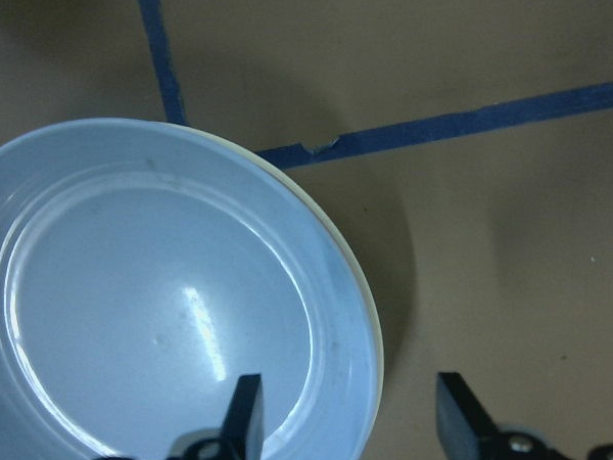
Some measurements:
i need the depth for point (133, 334)
Answer in inches. Return JSON.
Answer: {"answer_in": 9.2}
Give me the range from the camera to point (60, 385). Answer in inches. Return JSON.
Answer: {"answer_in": 9.8}
Estimate depth: point (346, 104). Answer in inches. Return JSON.
Answer: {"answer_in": 7.9}
How far are point (441, 285) and point (346, 104) from each other? Answer in inches. Return JSON.
Answer: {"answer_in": 3.5}
Find the distance between point (604, 113) and the camera. Answer in inches. Return JSON.
Answer: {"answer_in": 7.2}
How much is the distance from point (322, 135) to point (133, 334)? Answer in inches. Return JSON.
Answer: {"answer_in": 5.2}
